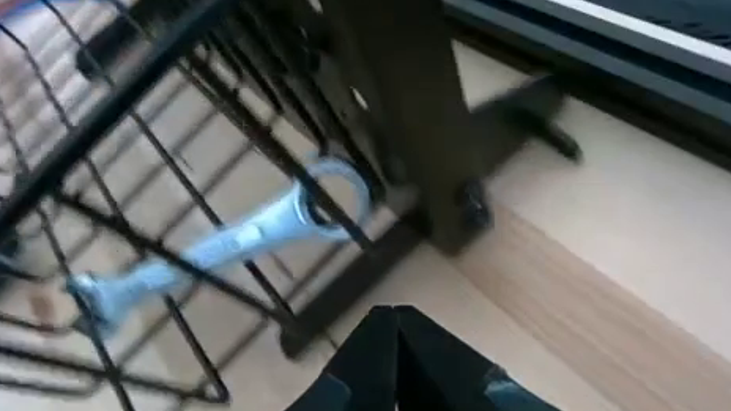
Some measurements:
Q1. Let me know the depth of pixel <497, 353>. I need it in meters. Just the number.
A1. 0.159

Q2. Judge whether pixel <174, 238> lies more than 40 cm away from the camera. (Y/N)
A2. N

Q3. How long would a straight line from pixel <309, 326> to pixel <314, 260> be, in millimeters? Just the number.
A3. 28

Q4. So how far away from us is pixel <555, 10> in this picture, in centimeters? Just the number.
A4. 20.3

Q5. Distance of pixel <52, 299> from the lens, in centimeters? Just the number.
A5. 23.1

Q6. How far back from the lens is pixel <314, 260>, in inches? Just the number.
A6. 7.7

